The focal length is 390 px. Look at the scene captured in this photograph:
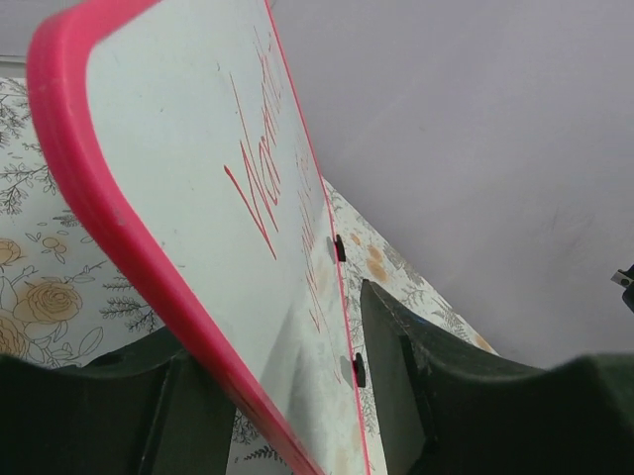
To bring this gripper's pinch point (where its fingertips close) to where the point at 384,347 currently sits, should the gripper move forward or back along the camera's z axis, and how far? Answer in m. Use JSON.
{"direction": "back", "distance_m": 0.046}

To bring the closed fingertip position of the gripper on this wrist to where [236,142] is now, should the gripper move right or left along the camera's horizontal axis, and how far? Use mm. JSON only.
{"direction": "left", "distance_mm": 23}

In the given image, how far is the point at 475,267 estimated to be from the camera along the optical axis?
0.643m

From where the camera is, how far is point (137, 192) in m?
0.062

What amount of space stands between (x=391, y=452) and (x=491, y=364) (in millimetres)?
42

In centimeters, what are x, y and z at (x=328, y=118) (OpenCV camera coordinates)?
(3.2, -20.3, 64.0)

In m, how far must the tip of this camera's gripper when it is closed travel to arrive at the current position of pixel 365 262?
0.377

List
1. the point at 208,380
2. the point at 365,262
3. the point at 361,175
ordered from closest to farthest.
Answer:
the point at 208,380 → the point at 365,262 → the point at 361,175

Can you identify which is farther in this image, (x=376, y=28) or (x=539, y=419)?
(x=376, y=28)

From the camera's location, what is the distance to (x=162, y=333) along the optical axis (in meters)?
0.092

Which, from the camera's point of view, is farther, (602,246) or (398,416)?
(602,246)

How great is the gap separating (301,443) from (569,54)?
610 mm

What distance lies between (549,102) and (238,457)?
22.94 inches

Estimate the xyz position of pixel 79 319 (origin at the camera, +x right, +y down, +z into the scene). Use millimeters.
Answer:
(-130, 44, 218)

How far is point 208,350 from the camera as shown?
0.079m

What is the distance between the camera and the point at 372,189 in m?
0.653

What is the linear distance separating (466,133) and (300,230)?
1.510 feet

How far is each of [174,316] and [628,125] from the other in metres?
0.656

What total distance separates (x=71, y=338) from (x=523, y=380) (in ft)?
0.749

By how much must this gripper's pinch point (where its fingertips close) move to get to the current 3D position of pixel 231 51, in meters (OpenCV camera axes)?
(-0.031, -0.096, 0.010)

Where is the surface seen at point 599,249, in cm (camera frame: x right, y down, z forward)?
(44.0, 1.3, 58.1)

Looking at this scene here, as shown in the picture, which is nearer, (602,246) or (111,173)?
(111,173)

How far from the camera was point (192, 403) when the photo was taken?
7.8 cm

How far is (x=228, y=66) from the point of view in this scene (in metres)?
0.147

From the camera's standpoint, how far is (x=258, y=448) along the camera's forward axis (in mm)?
239

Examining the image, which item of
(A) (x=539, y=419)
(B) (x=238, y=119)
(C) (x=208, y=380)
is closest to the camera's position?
(A) (x=539, y=419)

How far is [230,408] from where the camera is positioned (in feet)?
0.366
